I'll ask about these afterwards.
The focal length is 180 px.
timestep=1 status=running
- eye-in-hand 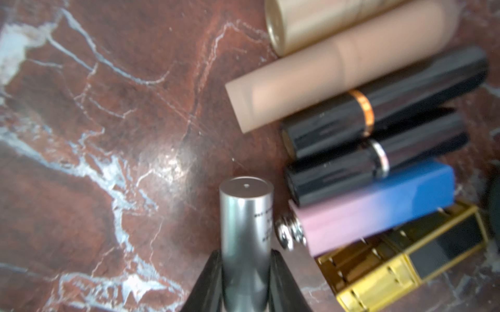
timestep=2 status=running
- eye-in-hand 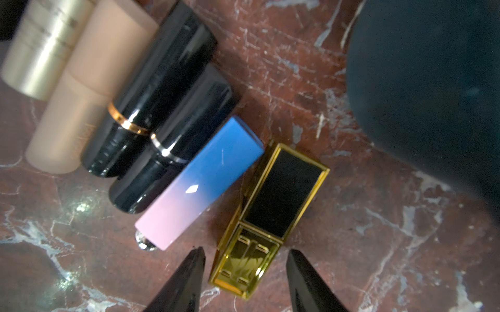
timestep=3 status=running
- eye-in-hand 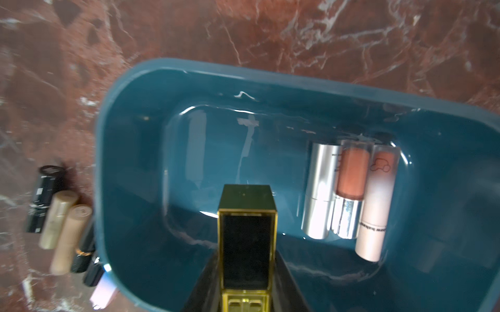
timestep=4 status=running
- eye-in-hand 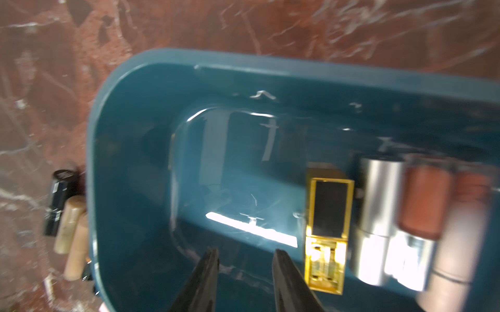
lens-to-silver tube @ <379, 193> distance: 10.3 cm.
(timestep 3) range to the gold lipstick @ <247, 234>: 6.9 cm.
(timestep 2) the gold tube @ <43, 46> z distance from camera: 6.9 cm.
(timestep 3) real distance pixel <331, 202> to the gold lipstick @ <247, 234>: 10.0 cm.
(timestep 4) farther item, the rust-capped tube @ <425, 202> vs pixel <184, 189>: Pixel <184, 189>.
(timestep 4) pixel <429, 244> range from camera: 10.2 cm.
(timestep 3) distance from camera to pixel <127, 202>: 13.9 cm.
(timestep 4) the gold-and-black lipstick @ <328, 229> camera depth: 11.2 cm.
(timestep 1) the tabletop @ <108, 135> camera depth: 8.1 cm.
